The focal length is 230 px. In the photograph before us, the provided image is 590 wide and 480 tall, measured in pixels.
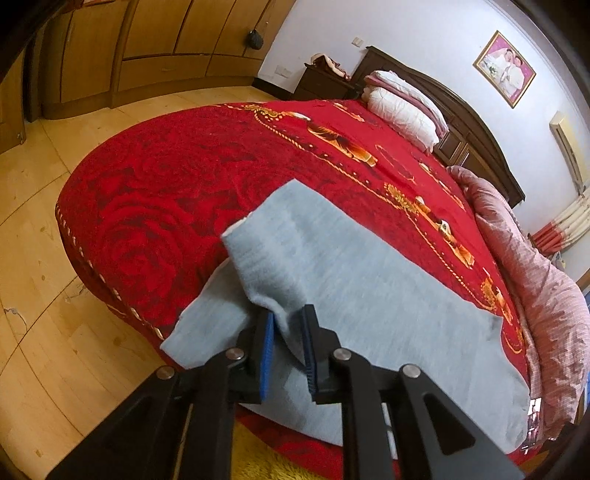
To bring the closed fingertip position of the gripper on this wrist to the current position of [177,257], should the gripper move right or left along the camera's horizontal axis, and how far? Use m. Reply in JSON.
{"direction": "left", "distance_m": 0.067}

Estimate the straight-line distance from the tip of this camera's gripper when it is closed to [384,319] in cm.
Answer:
7.7

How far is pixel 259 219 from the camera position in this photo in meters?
0.142

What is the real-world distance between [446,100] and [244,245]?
2268mm

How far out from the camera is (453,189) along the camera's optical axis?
90.1 cm

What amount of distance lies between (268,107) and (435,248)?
0.390 metres

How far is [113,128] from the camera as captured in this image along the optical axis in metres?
0.811

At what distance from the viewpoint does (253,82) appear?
1.979 m

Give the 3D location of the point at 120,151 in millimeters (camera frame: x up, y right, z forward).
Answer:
(97, -160, 160)

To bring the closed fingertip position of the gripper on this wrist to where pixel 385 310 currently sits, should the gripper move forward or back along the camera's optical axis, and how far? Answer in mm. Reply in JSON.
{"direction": "forward", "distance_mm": 24}

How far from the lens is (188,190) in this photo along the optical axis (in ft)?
0.528

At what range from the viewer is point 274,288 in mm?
117

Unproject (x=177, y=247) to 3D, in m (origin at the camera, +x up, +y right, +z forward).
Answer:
(0.002, -0.068, 0.132)

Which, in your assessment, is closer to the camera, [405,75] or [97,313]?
[97,313]

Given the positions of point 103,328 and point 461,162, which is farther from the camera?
point 461,162

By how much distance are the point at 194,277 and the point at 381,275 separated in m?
0.140

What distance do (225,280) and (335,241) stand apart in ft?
0.288

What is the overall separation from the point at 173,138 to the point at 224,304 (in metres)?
0.190

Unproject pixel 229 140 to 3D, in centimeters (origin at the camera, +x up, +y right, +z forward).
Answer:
(12.7, -6.5, 23.2)

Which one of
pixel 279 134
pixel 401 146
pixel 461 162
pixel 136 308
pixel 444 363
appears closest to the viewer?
pixel 136 308

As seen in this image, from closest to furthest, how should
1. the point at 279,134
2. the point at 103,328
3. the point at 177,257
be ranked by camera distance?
the point at 177,257 < the point at 279,134 < the point at 103,328

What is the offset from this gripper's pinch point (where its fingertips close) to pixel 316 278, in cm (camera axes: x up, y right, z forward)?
(1.7, 2.0, 1.4)

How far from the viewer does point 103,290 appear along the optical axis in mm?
119

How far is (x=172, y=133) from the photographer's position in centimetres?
20.3

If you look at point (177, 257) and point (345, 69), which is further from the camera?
point (345, 69)

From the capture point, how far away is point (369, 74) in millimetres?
1473

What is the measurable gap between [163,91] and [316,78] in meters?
1.178
